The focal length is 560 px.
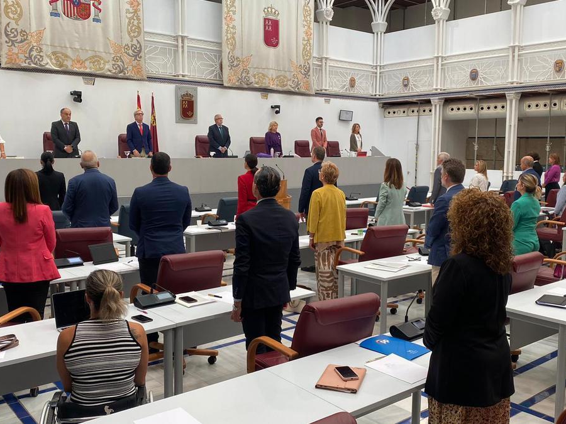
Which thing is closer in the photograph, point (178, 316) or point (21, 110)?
point (178, 316)

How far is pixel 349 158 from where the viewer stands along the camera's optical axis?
13808mm

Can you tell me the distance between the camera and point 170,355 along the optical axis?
11.6 ft

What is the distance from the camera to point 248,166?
6.76 meters

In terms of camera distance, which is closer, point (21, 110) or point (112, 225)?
point (112, 225)

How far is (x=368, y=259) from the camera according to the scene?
5622 millimetres

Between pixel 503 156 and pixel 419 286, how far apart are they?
14.5 m

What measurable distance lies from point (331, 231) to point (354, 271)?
699 mm

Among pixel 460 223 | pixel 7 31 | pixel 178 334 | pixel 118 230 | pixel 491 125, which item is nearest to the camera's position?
pixel 460 223

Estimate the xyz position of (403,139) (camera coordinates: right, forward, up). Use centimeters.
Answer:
(395, 1823, 237)

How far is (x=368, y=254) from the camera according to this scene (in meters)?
5.63

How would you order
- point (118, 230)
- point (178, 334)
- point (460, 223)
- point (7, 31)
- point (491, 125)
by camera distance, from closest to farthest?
point (460, 223) < point (178, 334) < point (118, 230) < point (7, 31) < point (491, 125)

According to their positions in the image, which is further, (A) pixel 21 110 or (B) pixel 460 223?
(A) pixel 21 110

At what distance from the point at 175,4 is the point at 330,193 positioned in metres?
10.1

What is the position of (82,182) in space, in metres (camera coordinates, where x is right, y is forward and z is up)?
(-2.12, 5.93, 0.31)

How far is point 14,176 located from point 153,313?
1335 mm

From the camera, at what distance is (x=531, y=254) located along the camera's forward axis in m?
4.37

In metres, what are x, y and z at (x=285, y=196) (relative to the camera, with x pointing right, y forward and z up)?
(0.03, 6.61, 0.18)

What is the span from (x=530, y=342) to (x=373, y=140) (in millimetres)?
14845

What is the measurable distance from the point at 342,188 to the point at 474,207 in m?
11.2

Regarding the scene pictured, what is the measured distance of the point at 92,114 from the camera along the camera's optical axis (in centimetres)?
1255

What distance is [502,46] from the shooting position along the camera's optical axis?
1498 cm

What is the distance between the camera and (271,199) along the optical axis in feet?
11.3
